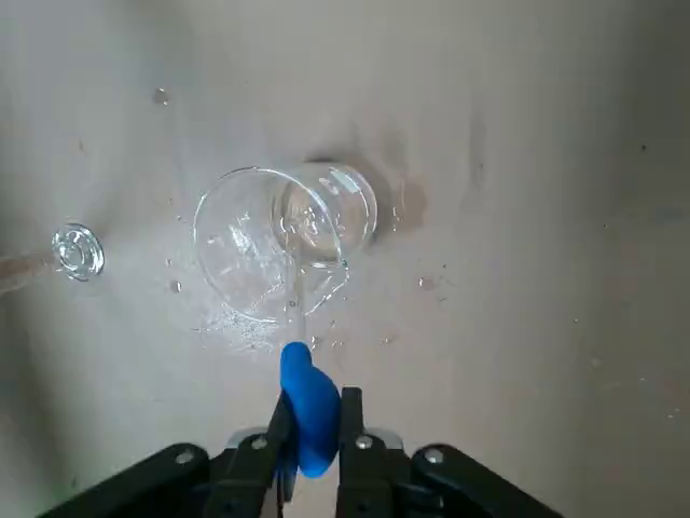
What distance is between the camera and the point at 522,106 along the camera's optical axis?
28.9 cm

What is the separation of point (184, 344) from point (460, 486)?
0.390 m

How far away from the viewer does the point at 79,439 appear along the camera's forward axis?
0.512 meters

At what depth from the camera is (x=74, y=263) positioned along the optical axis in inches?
17.17

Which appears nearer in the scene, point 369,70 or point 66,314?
point 369,70

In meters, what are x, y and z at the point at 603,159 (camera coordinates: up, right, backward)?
(0.070, 0.177, -0.285)

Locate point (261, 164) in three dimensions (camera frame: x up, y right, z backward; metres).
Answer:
(0.081, -0.072, -0.352)

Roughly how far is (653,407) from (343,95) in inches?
13.42

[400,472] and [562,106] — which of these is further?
[562,106]

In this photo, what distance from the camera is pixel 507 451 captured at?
0.365 metres

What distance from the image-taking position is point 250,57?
1.081ft

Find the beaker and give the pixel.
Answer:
(335,216)

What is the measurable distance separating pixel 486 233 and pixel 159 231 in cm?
29.7

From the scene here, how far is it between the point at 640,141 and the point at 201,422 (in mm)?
471

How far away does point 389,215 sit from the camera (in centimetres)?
33.5

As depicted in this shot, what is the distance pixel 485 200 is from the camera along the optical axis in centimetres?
31.3

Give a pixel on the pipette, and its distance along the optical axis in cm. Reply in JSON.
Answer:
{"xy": [311, 414], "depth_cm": 13.0}

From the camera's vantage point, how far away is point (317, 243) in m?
0.356
